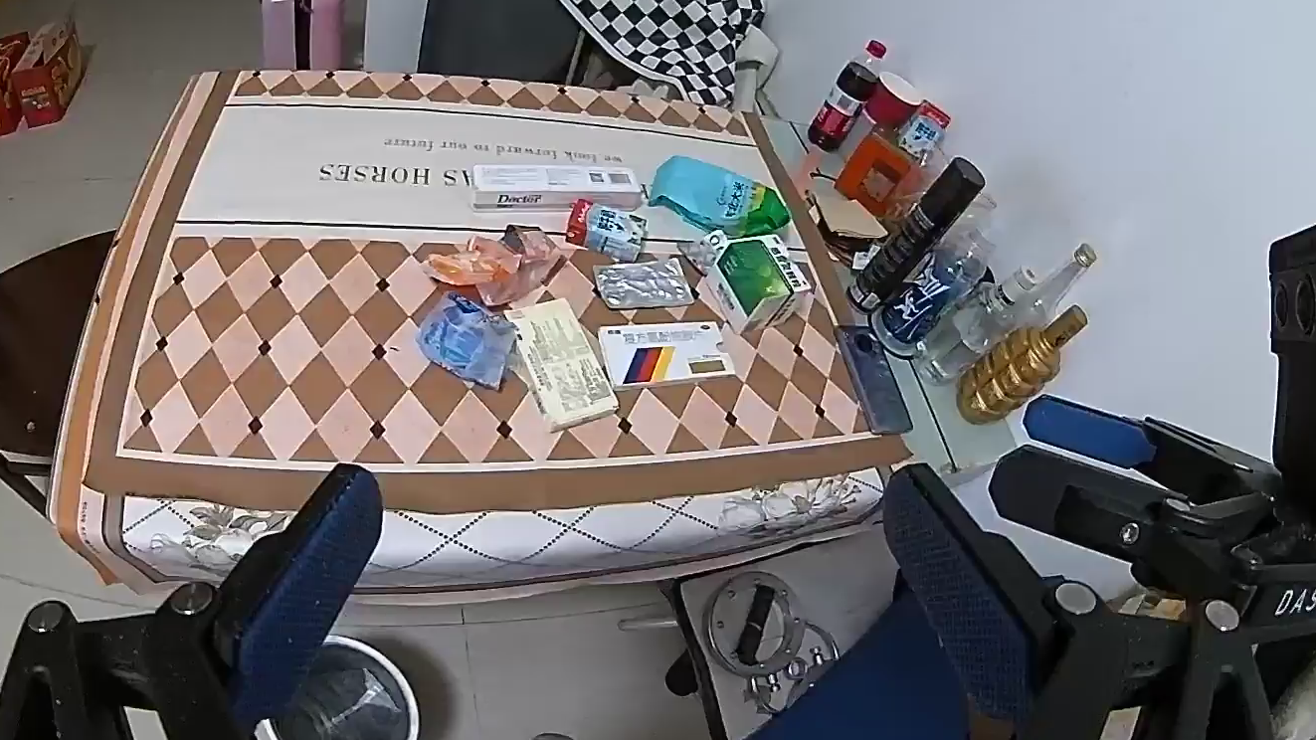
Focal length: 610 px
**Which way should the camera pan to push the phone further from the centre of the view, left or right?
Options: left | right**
left

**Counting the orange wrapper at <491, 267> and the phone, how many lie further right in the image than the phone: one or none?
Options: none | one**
none

